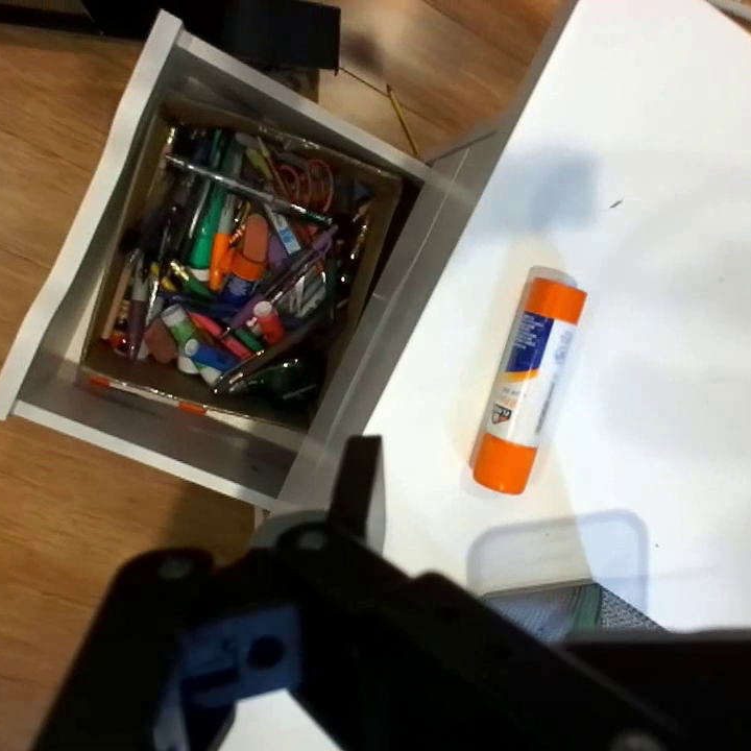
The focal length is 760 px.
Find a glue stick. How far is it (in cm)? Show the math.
Location: (554, 300)
Edges: (493, 489), (558, 282)
Size in the image = √((558 − 493)² + (489 − 282)²) = 217 px
True size ≈ 10.6 cm
Distance from the camera = focal length × true size ÷ size in the image = 760 × 10.6 ÷ 217 = 37.1 cm
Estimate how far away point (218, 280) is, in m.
0.69
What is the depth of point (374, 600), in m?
0.09
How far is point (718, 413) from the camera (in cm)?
43.6
